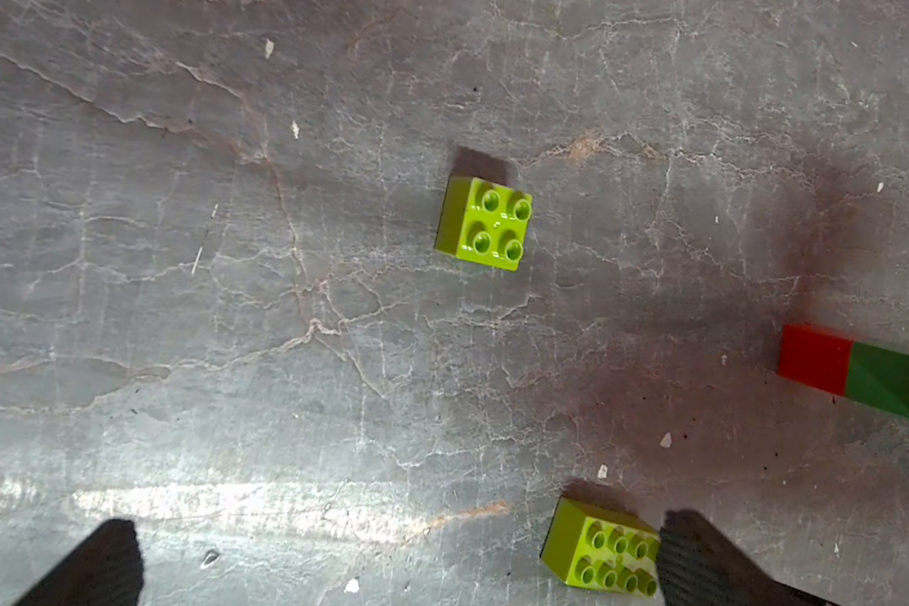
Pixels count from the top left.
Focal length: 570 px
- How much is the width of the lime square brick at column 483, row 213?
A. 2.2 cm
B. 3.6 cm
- B.
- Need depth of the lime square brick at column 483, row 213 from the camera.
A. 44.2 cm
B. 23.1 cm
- B.
